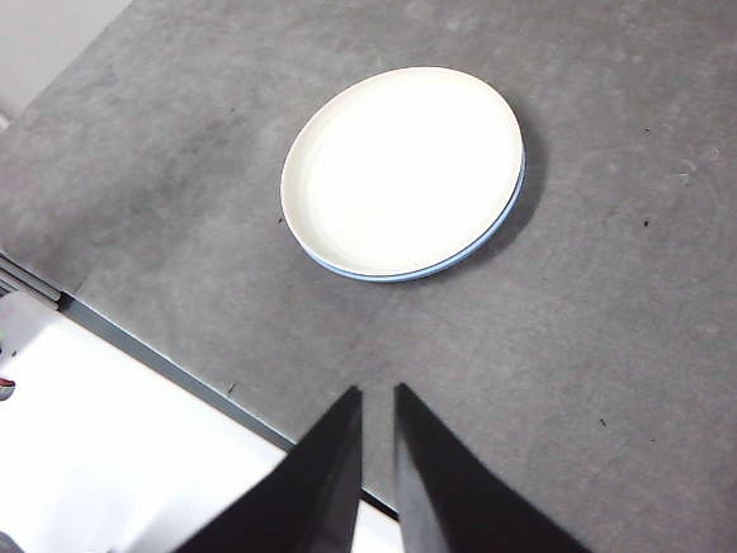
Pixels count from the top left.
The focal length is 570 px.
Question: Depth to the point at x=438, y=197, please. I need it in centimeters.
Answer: About 45.9 centimeters.

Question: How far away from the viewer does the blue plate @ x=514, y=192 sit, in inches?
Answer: I'd say 16.4 inches.

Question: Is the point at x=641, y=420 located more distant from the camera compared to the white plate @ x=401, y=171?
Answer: no

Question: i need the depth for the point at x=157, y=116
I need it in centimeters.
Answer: About 65.4 centimeters from the camera.

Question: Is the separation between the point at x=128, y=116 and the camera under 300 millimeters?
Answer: no

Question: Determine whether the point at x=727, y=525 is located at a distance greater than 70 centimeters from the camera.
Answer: no

